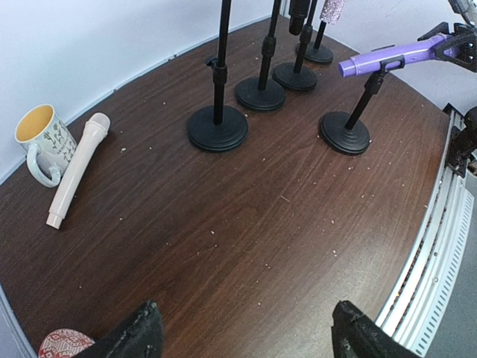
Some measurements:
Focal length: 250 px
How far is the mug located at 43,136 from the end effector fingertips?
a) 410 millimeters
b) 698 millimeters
a) 410 millimeters
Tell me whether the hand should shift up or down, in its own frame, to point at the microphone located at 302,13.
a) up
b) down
a) up
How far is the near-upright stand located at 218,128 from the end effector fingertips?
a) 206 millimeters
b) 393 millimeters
b) 393 millimeters
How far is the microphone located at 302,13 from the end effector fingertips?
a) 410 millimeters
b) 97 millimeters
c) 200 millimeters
a) 410 millimeters
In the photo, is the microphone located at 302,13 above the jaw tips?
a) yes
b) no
a) yes
